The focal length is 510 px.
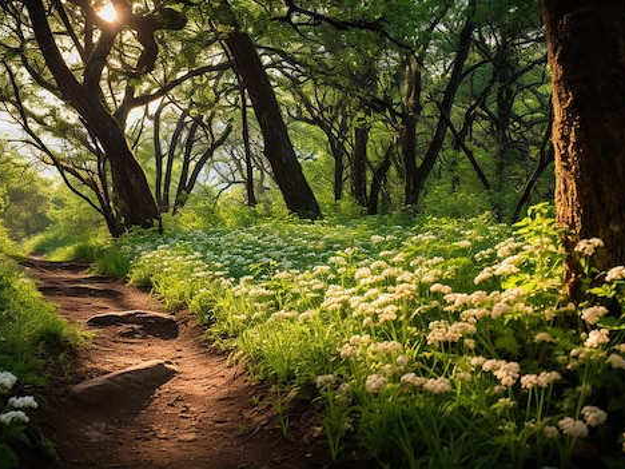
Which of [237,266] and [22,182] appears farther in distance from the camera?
[22,182]

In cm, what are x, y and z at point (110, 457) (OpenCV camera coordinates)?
(-142, 157, 348)

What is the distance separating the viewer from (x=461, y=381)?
322cm

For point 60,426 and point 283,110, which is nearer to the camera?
point 60,426

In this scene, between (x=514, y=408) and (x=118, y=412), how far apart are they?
10.1 ft

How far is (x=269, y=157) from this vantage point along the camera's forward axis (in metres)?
14.0

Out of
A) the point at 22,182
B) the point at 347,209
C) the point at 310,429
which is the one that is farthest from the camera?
the point at 22,182

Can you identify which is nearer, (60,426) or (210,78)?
(60,426)

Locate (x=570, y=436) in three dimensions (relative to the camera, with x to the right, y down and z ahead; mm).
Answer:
(1311, 1029, 2722)

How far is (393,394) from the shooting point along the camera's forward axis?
125 inches

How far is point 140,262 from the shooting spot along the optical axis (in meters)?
9.58

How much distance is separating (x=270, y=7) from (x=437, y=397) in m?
8.90

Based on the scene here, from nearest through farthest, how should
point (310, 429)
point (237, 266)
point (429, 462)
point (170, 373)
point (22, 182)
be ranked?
point (429, 462) → point (310, 429) → point (170, 373) → point (237, 266) → point (22, 182)

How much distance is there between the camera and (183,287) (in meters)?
7.52

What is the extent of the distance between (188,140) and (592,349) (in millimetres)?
22848

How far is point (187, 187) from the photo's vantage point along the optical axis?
986 inches

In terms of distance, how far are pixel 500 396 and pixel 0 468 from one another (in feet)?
9.33

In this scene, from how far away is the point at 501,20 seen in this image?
13.8 meters

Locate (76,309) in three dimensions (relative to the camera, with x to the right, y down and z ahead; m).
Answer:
(-3.54, 1.12, 7.40)

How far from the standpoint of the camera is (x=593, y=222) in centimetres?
355

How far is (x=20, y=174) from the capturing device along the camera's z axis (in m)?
21.3

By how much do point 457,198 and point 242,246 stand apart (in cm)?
797

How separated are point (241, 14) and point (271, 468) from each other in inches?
361
